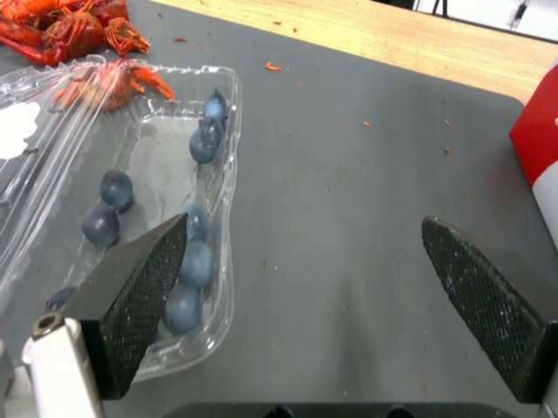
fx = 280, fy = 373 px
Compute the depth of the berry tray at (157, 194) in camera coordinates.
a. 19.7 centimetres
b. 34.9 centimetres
a
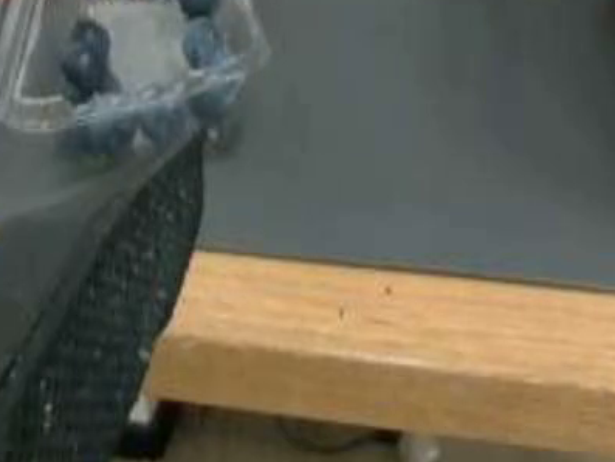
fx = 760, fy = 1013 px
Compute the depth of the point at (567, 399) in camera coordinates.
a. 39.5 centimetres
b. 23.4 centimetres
b
